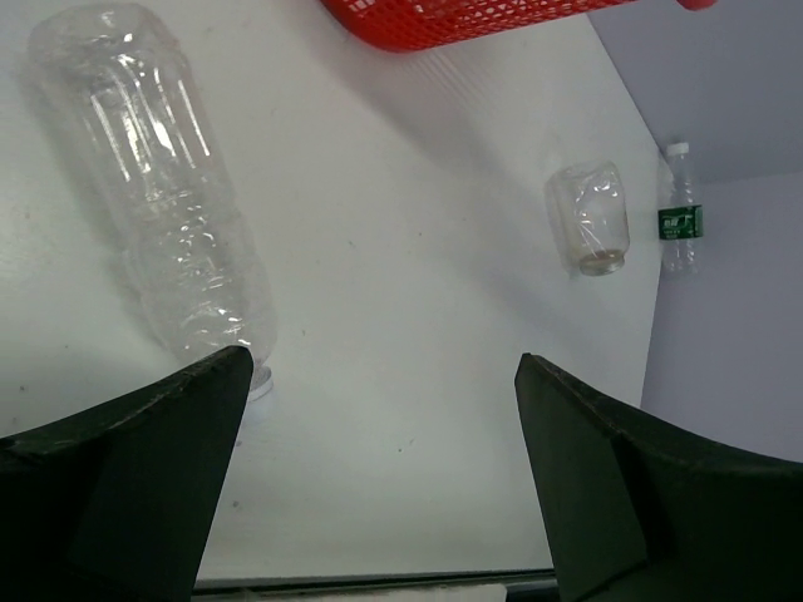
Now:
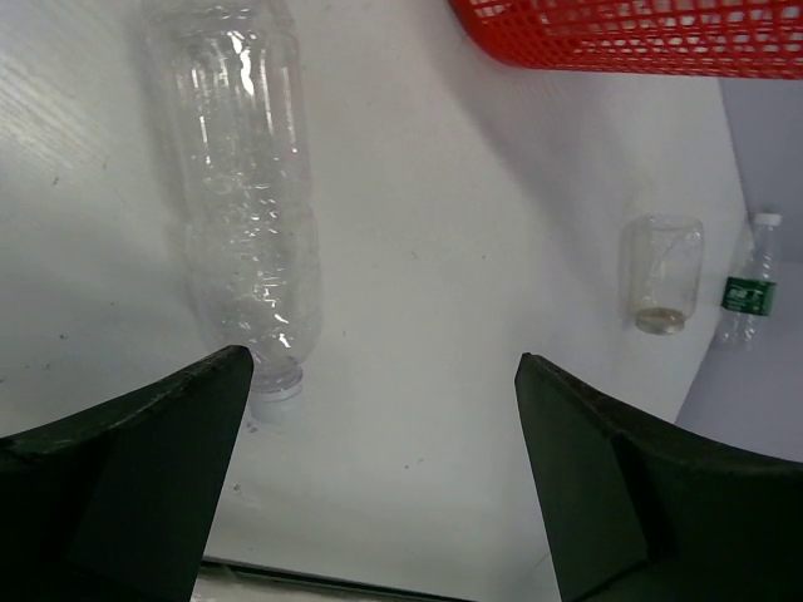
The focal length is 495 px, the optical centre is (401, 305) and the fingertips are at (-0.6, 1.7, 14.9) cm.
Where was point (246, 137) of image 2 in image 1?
[159, 151]
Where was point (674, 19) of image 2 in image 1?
out of view
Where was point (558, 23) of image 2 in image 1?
[433, 8]
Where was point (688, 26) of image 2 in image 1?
out of view
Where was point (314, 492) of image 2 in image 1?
[310, 490]
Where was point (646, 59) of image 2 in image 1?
[516, 17]
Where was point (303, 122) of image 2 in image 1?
[210, 133]
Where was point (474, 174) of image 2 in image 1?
[390, 159]
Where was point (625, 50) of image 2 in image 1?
[496, 15]
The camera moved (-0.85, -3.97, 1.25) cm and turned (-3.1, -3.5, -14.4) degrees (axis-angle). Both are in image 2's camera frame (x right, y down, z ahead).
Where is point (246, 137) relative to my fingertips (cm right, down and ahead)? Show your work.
In image 1: (159, 151)
Lens distortion: small
Without the rotation = (159, 151) rotated by (3.1, 3.5, 14.4) degrees = (239, 74)
Parallax in y = 74 - 137 = -63 px
Pixels from centre = 74 - 305 = -231 px
Depth = (focal length * move down - pixels from centre * move ahead) / parallax = (495 * (-3.97) - (-231) * 1.25) / (-63) = (-1965.15 - (-288.75)) / (-63) = -1676.4 / (-63) = 26.6 cm
Right of the camera = (x - centre x) * depth / focal length = (246 - 401) * 26.6 / 495 = -8.3 cm
Down from the camera = (y - centre y) * depth / focal length = (137 - 305) * 26.6 / 495 = -9.0 cm
Offset = (right, down, depth) - fingertips = (-8.3, -9.0, 26.6) - (-0.6, 1.7, 14.9) = (-7.7, -10.7, 11.7) cm
Would closing now pinch that exact spot? no
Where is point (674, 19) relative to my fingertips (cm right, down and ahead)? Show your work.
In image 1: out of view, so can't triangulate
Depth by eye: about 23.5 cm
Right of the camera: about 13.2 cm
Down from the camera: about -13.8 cm
Offset = (right, down, depth) - fingertips = (13.2, -13.8, 23.5) - (-0.6, 1.7, 14.9) = (13.8, -15.5, 8.6) cm
Would closing now pinch that exact spot? no
